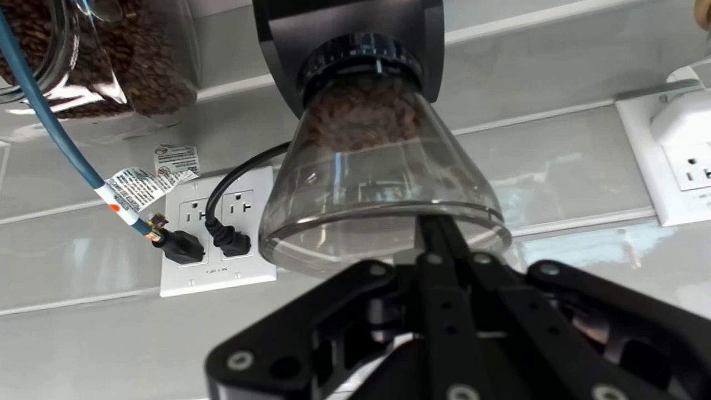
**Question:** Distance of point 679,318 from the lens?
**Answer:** 98 mm

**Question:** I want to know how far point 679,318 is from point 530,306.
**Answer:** 37 mm

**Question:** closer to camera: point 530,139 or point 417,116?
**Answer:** Point 417,116

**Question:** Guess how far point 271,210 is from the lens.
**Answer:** 205 mm

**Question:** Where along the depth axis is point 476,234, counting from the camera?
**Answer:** 199 mm

